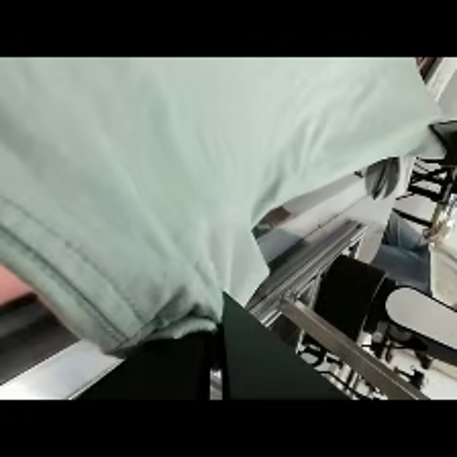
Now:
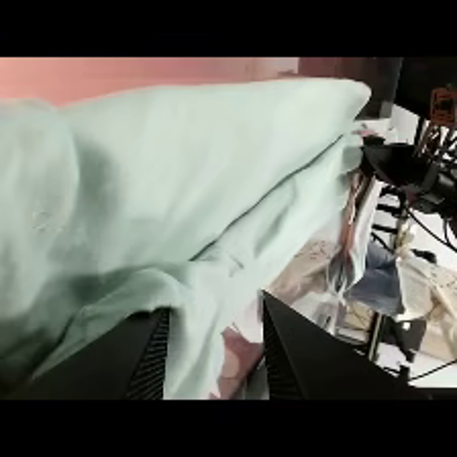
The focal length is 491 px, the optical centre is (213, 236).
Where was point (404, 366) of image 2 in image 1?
[419, 372]
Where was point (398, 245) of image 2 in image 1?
[433, 233]
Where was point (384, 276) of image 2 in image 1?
[415, 257]
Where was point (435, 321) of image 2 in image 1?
out of view
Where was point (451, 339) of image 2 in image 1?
out of view
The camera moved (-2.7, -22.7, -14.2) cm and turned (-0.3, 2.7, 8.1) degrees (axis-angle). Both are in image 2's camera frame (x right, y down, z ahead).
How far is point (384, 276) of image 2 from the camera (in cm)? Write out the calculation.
Same point in image 1: (415, 257)
Lens distortion: small
Without the rotation = (415, 257) rotated by (0.3, -2.7, -8.1) degrees = (389, 228)
Parallax in y = 228 - 276 = -48 px
Pixels from centre = 228 - 236 = -8 px
Depth = (focal length × move down - pixels from centre × move ahead) / parallax = (491 × (-22.7) - (-8) × (-14.2)) / (-48) = (-11145.7 - 113.6) / (-48) = -11259.3 / (-48) = 234.6 cm
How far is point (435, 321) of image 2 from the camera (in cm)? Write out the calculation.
Same point in image 1: out of view, so can't triangulate
Depth ≈ 229.1 cm
